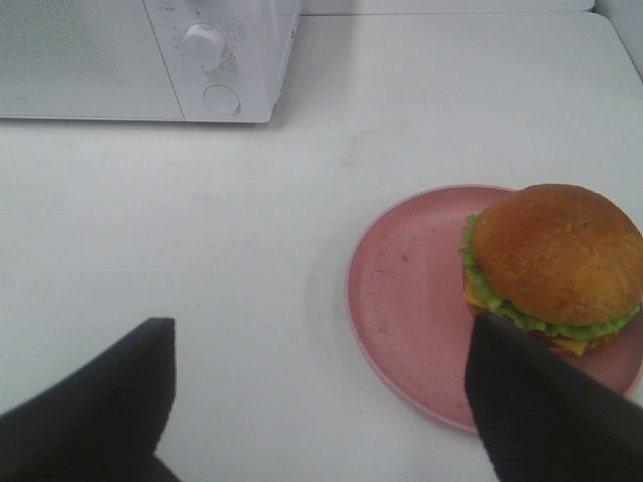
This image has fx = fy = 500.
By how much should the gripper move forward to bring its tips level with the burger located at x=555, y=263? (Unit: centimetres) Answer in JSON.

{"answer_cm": 17.2}

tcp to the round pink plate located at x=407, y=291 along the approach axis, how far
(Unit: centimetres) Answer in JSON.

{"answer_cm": 25.1}

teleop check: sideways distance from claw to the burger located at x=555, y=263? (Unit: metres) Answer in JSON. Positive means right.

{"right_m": 0.145}

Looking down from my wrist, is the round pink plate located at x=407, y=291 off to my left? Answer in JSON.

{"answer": false}

